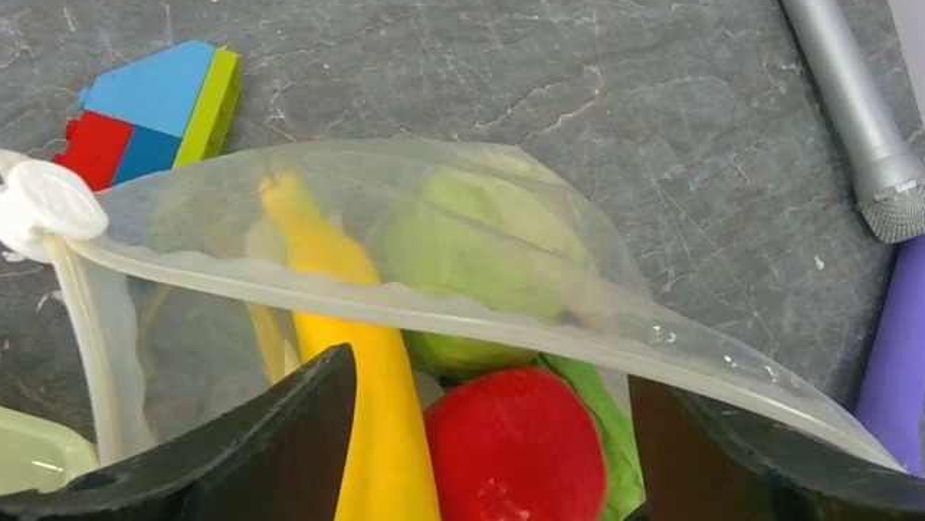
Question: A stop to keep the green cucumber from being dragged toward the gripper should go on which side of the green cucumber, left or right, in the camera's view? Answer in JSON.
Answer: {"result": "left"}

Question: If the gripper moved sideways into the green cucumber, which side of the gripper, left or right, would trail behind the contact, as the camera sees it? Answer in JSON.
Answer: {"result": "left"}

